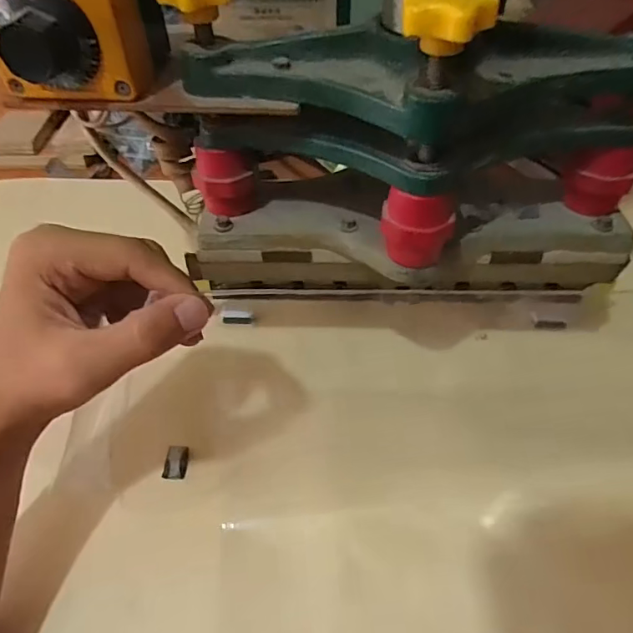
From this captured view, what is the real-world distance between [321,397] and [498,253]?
0.499ft

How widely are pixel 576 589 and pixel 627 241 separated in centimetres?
19.5

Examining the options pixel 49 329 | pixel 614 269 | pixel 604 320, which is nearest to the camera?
pixel 49 329

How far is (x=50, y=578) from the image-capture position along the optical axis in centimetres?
28.7

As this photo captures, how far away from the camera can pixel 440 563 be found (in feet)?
0.947

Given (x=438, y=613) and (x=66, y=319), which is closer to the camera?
(x=66, y=319)

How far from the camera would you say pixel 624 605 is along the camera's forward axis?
27.0 centimetres

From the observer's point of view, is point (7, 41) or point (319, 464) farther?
point (319, 464)

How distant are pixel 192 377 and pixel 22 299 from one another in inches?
6.83

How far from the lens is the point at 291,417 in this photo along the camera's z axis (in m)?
0.354

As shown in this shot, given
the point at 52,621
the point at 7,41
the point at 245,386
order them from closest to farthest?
the point at 7,41 < the point at 52,621 < the point at 245,386

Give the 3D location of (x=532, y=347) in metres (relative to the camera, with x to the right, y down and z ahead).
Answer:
(0.164, 0.024, 0.389)

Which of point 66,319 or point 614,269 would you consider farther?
point 614,269

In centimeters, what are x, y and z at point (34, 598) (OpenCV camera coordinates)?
(-15.4, 15.4, 28.0)

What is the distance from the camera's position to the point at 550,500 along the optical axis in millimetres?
307

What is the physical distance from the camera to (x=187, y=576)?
0.290 meters

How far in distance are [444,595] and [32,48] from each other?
337mm

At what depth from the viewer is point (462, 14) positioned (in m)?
0.188

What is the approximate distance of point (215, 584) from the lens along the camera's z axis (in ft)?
0.952

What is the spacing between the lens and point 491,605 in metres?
0.271

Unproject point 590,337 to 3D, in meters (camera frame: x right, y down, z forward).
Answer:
(0.214, 0.017, 0.399)

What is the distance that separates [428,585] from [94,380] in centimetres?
21.1

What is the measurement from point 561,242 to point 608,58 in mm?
99
